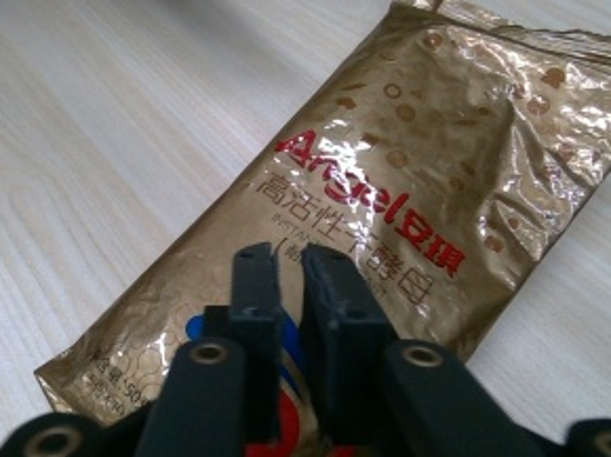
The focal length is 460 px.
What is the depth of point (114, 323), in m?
0.132
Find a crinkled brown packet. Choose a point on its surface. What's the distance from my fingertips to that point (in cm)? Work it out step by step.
Where the fingertips would meet: pixel (277, 272), depth ≈ 11.2 cm
Crinkled brown packet: pixel (432, 167), depth ≈ 13.6 cm
Forward = object depth − fingertip depth = 13.6 − 11.2 = 2.4 cm
Right of the fingertips ≈ 4.8 cm
Down from the fingertips ≈ -3.0 cm
Total distance = √(forward² + right² + down²) = √(2.4² + 4.8² + (-3.0)²) = 6.1 cm
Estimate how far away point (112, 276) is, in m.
0.158
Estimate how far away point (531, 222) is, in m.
0.134
